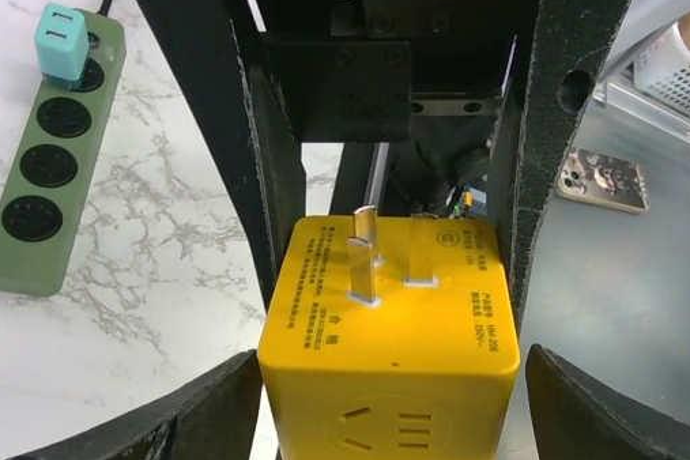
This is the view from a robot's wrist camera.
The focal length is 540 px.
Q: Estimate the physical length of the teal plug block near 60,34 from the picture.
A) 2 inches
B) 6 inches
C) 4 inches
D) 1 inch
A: A
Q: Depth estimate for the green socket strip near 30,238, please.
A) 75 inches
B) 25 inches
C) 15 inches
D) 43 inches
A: C
